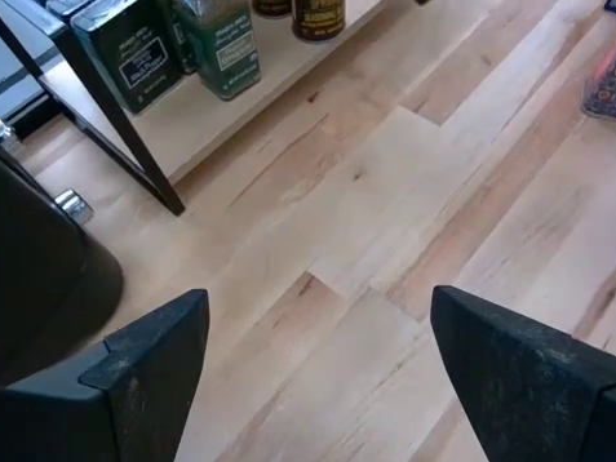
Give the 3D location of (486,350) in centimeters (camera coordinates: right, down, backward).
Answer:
(3.5, 2.3, -8.4)

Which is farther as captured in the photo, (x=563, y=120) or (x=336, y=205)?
(x=563, y=120)

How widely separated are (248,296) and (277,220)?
0.069m

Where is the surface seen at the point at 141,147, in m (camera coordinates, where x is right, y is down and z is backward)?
(-0.113, -0.056, -0.274)

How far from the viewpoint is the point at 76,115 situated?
0.367 meters

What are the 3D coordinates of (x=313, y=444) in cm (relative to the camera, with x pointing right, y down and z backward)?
(0.3, 13.6, -26.5)

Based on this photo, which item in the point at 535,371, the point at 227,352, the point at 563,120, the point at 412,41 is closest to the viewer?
the point at 535,371

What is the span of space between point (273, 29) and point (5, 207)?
289mm

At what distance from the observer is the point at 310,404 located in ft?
0.906

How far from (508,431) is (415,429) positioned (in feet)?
0.689

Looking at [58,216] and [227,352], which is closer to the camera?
[58,216]

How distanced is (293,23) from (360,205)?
180 millimetres

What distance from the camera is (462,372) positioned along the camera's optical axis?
9.3 centimetres

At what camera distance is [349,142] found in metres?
0.380

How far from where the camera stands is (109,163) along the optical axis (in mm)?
385

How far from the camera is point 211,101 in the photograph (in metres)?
0.351

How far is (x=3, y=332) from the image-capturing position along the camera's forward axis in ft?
0.752

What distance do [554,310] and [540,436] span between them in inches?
10.40

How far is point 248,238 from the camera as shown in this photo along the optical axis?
0.338 m

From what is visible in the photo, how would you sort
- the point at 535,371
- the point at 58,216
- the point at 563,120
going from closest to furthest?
the point at 535,371 → the point at 58,216 → the point at 563,120

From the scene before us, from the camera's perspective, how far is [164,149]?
0.329m

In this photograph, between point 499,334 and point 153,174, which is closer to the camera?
point 499,334

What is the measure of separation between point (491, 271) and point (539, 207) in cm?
7.1
